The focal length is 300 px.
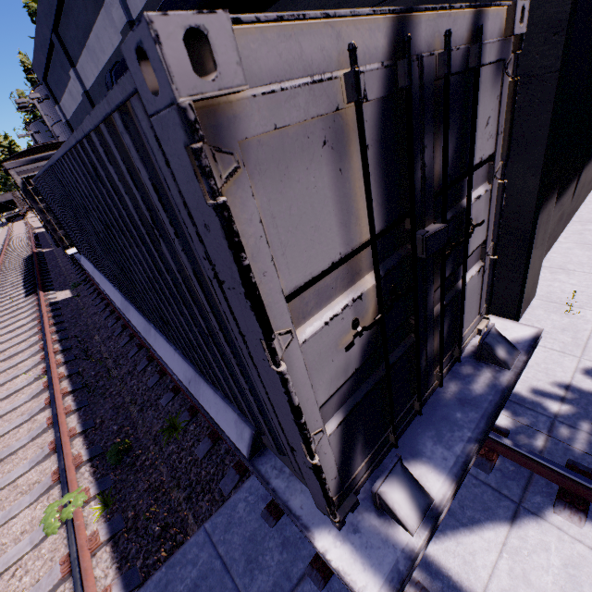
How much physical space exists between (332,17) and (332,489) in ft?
7.73

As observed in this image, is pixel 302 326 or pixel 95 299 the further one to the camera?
pixel 95 299

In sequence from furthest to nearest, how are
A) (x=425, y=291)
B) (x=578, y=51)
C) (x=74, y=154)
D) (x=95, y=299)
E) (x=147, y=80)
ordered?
(x=95, y=299), (x=578, y=51), (x=74, y=154), (x=425, y=291), (x=147, y=80)

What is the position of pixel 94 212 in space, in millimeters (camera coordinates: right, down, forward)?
(-2064, -859, 3037)

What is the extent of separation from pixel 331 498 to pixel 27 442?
21.6 ft

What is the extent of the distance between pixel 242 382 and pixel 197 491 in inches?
121

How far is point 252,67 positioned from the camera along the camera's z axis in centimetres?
88

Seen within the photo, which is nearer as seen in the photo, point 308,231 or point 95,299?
point 308,231

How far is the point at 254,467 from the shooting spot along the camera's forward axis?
98.7 inches

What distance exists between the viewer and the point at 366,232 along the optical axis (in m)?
1.47

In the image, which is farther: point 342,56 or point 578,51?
point 578,51

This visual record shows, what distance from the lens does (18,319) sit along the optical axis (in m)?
10.8

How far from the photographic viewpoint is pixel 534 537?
282 centimetres

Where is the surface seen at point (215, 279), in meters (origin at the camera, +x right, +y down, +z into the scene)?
(-0.37, -0.07, 1.35)

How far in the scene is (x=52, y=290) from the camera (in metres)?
13.0

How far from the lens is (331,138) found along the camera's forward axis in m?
1.17

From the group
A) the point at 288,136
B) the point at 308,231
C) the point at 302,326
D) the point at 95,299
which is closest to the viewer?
the point at 288,136

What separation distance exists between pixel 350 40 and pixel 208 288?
1.23 metres

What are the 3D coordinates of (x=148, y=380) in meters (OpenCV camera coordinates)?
(-3.13, 1.80, 6.28)

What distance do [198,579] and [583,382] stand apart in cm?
530

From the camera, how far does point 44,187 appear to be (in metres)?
6.66

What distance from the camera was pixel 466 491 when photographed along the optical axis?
3254mm

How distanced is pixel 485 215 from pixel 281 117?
2.23m
